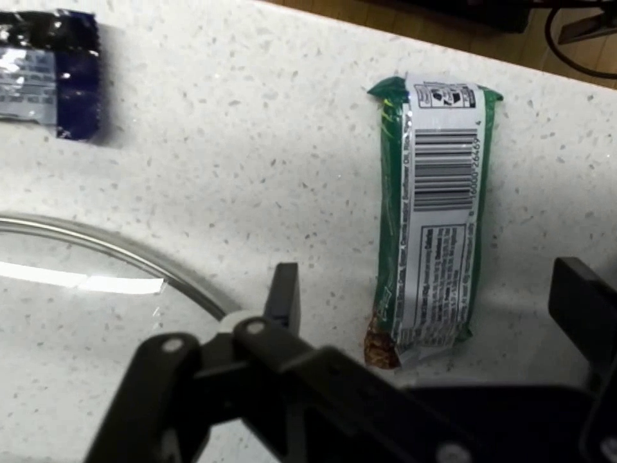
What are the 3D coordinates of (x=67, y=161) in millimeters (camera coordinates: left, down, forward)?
(100, -29, 201)

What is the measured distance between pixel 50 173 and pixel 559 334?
0.249 meters

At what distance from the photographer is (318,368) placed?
0.092m

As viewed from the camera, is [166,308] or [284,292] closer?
[284,292]

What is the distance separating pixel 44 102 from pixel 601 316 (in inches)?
7.77

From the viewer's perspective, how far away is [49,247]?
21.1 cm

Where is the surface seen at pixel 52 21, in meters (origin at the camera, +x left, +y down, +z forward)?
(0.091, -0.075, 0.172)

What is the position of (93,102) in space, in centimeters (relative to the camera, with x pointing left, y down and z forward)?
(8.1, -4.9, 18.2)

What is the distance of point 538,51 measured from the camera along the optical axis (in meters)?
0.890

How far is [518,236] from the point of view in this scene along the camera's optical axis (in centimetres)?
21.4

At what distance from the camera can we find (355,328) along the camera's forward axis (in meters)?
0.228

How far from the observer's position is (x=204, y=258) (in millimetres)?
215

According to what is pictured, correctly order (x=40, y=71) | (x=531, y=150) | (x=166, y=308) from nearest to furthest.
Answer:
(x=40, y=71) → (x=531, y=150) → (x=166, y=308)

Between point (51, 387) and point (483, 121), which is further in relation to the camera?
point (51, 387)

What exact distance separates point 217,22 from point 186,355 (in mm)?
135

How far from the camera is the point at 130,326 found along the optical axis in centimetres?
22.5

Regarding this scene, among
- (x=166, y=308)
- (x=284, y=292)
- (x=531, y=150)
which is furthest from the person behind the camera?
(x=166, y=308)

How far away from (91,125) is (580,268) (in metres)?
0.180

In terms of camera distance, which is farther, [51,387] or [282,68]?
[51,387]

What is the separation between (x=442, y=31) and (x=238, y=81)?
0.816 meters

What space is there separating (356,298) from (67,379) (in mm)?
144

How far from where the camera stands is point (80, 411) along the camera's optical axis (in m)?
0.239

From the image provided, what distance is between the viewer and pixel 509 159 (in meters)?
0.203
